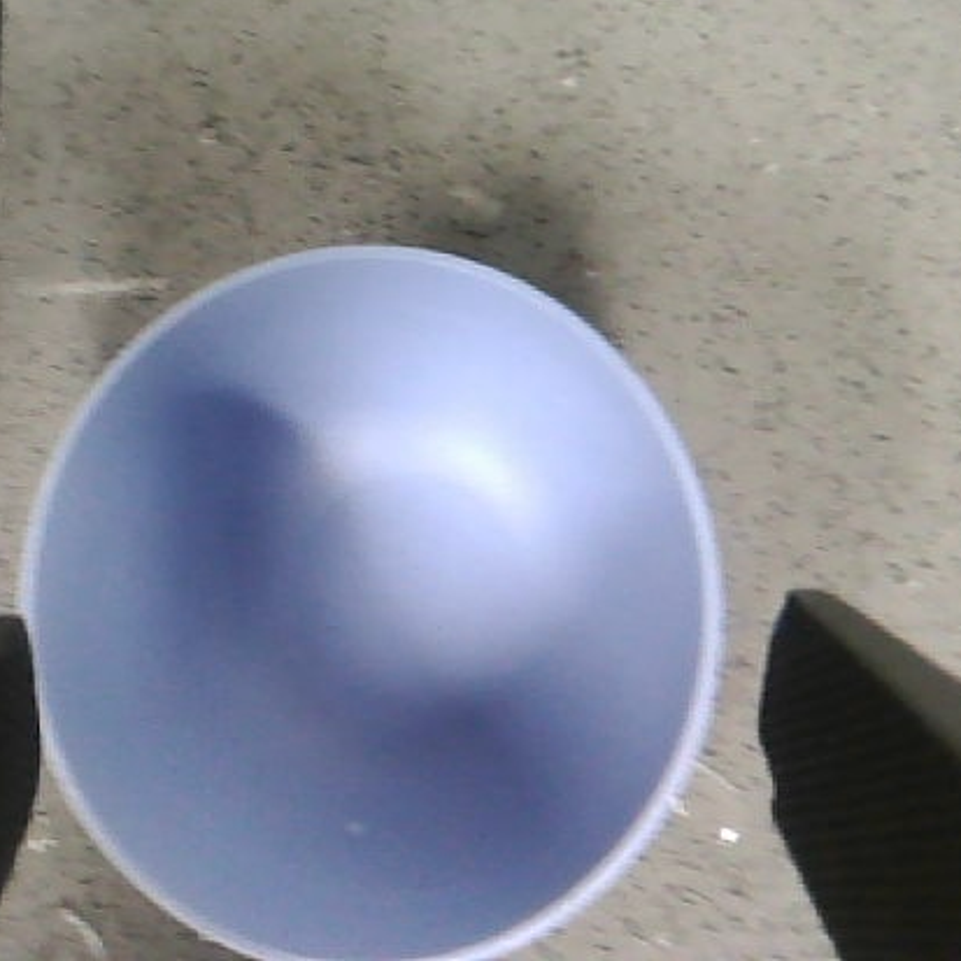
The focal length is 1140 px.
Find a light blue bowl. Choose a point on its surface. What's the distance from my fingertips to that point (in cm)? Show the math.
Where the fingertips would meet: at (416, 687), depth ≈ 11.7 cm
Light blue bowl: at (371, 606), depth ≈ 30.2 cm
Ahead = object depth - fingertip depth = 30.2 - 11.7 = 18.5 cm
Right of the fingertips ≈ -1.1 cm
Down from the fingertips ≈ 2.9 cm
Straight-line distance = √(ahead² + right² + down²) = √(18.5² + (-1.1)² + 2.9²) = 18.8 cm
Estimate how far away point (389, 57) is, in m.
0.34
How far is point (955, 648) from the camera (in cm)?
28.3
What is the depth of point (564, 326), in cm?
24.5
